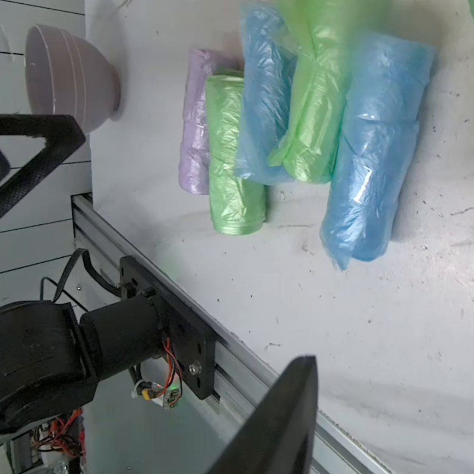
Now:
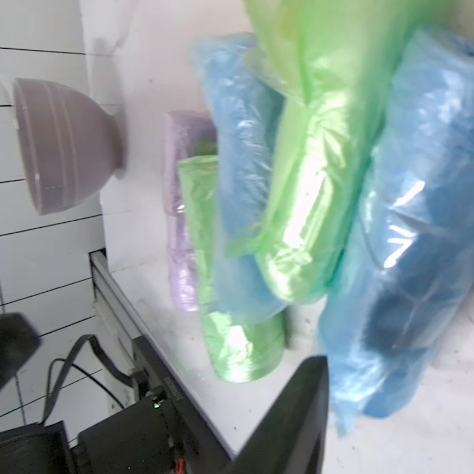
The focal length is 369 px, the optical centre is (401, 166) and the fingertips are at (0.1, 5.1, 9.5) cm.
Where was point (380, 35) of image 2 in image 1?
[353, 20]
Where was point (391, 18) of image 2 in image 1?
[358, 11]
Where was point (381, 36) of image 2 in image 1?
[353, 21]
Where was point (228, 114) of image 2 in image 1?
[258, 53]
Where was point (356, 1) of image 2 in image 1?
[341, 0]
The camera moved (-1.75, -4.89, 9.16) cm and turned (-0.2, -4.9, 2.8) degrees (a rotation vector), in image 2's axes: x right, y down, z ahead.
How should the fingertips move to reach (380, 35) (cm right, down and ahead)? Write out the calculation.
In image 1: (353, 20)
Lens distortion: small, but non-square pixels can throw off triangulation
Estimated depth ≈ 8.9 cm
Right of the camera ≈ -0.5 cm
Down from the camera ≈ -3.0 cm
Offset = (right, down, depth) - fingertips = (-0.5, -3.0, 8.9) - (0.1, 5.1, 9.5) = (-0.6, -8.1, -0.6) cm
Between the fingers? no
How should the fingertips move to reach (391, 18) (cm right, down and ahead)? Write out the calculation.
In image 1: (358, 11)
Lens distortion: small, but non-square pixels can throw off triangulation
Estimated depth ≈ 8.9 cm
Right of the camera ≈ -0.2 cm
Down from the camera ≈ -3.3 cm
Offset = (right, down, depth) - fingertips = (-0.2, -3.3, 8.9) - (0.1, 5.1, 9.5) = (-0.3, -8.4, -0.6) cm
Between the fingers? no
